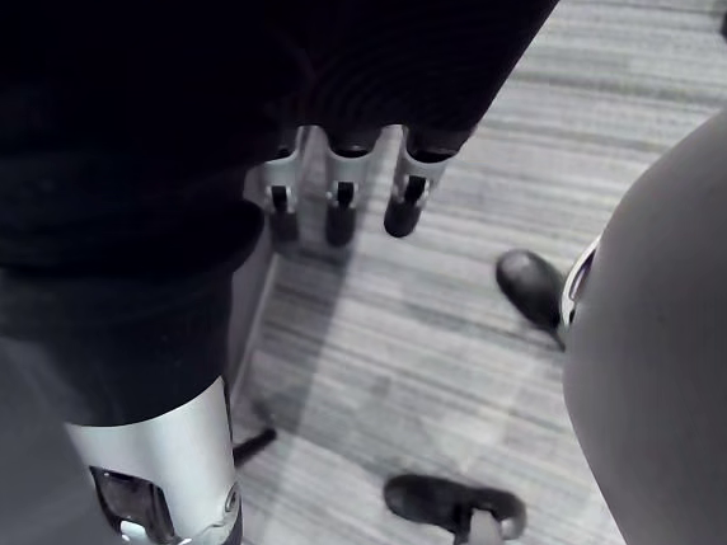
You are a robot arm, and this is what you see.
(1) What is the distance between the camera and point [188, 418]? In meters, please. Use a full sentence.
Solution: From the viewpoint of this photo, point [188, 418] is 0.067 meters away.
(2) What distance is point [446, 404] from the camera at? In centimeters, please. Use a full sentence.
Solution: Point [446, 404] has a depth from the camera of 56.8 centimeters.
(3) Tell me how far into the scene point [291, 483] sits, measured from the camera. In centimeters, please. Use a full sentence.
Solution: From where the picture was taken, point [291, 483] is about 62.1 centimeters away.
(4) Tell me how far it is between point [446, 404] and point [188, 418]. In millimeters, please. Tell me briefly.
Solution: Straight-line distance, point [446, 404] to point [188, 418]: 549 millimeters.
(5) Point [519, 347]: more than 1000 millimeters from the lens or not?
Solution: No
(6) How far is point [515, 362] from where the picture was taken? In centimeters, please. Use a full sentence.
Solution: Point [515, 362] appears at a camera distance of 55.0 centimeters.
